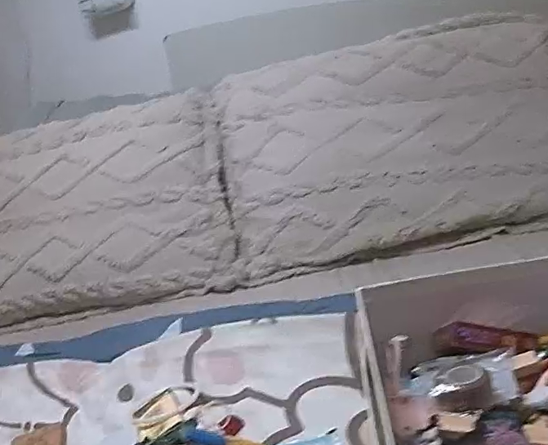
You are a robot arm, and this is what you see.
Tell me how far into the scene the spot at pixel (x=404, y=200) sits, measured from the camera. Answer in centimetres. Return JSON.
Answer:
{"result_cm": 76.4}
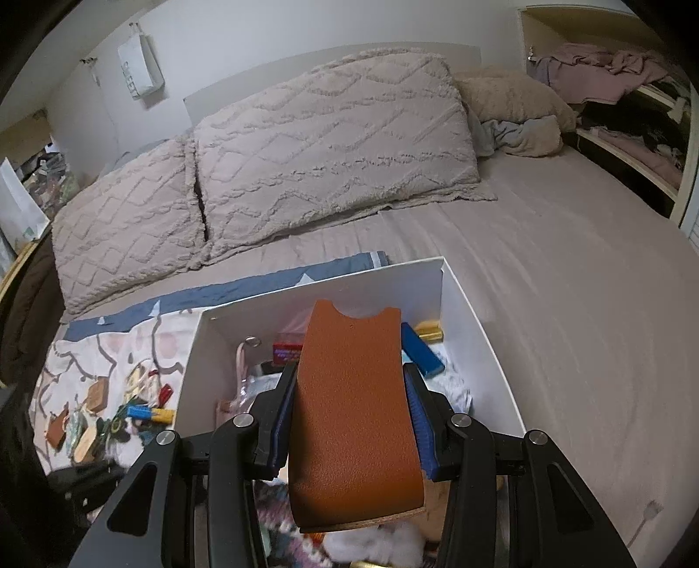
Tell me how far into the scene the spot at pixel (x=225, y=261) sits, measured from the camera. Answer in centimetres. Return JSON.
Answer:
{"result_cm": 53.4}
